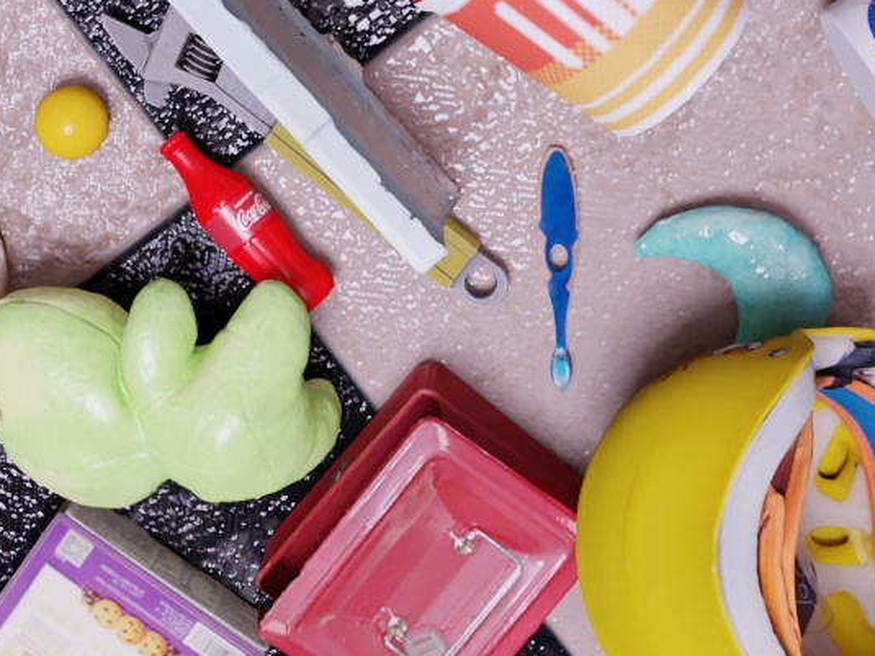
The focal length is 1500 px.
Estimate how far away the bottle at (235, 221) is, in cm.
81.0
